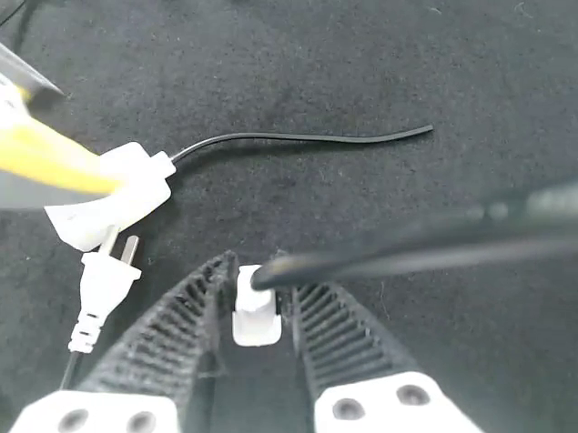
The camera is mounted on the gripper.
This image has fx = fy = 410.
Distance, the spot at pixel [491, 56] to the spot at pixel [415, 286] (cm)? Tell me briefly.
Somewhere around 13.3 centimetres.
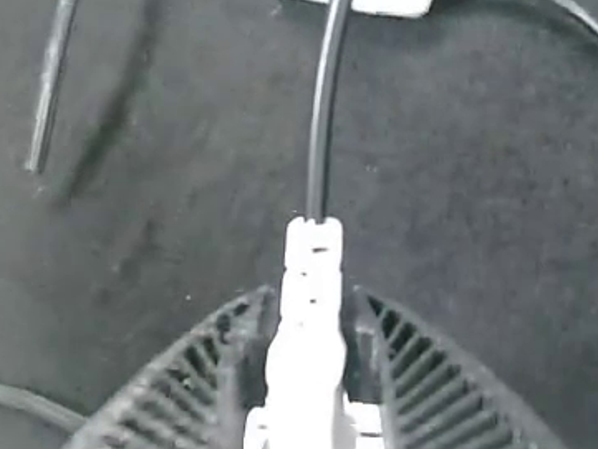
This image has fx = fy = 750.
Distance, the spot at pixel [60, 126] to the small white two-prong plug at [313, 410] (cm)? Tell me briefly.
Somewhere around 13.5 centimetres.
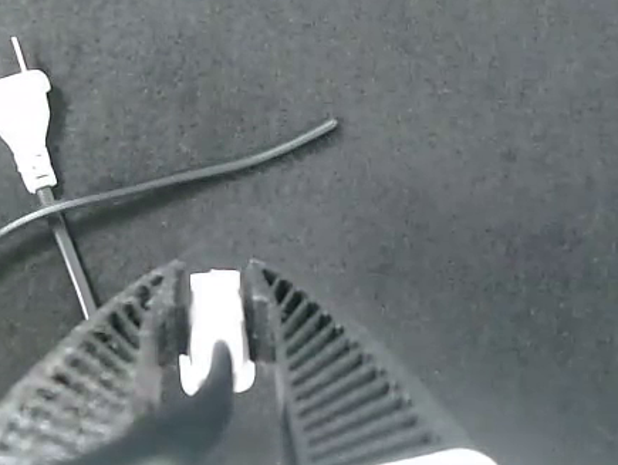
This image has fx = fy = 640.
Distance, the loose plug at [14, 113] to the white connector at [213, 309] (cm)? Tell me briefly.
Somewhere around 12.3 centimetres.
